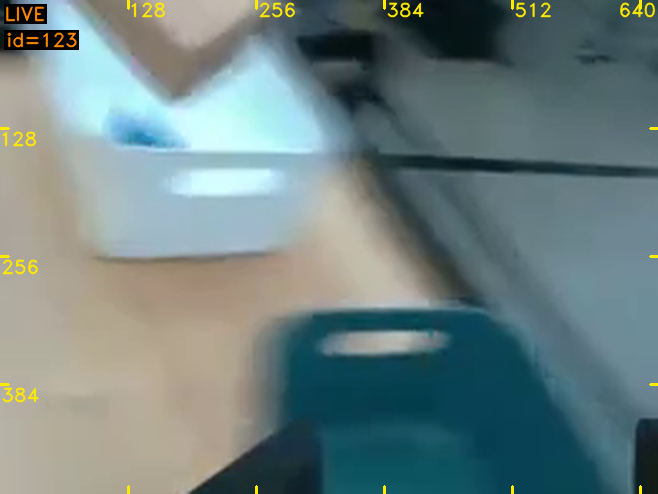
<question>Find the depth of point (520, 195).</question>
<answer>2.43 m</answer>
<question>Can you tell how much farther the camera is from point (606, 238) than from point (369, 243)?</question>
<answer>1.86 m</answer>
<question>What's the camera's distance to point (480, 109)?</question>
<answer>2.78 m</answer>
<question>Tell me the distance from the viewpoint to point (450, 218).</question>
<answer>2.21 m</answer>
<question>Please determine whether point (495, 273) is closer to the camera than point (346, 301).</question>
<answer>no</answer>
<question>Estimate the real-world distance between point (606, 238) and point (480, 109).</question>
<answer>0.66 m</answer>
